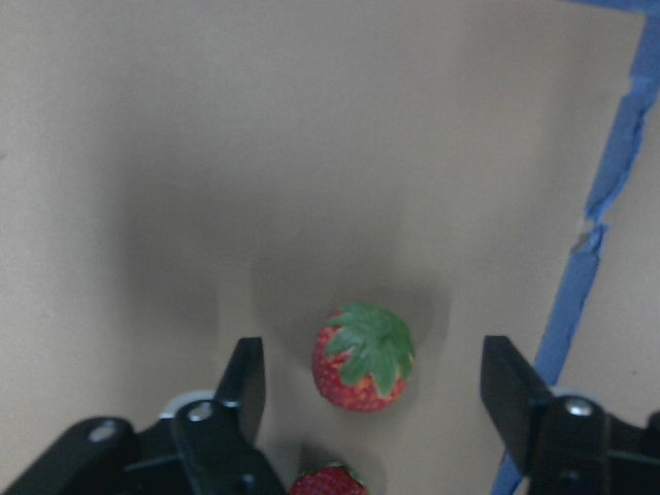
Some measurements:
(1) Tell me the distance from the viewpoint to the strawberry @ [363, 351]. Tell me briefly.
Solution: 13.8 cm, roughly.
(2) How wide is the strawberry @ [363, 351] where the fingers would close on it? Tell me briefly.
Solution: Around 2.9 cm across.
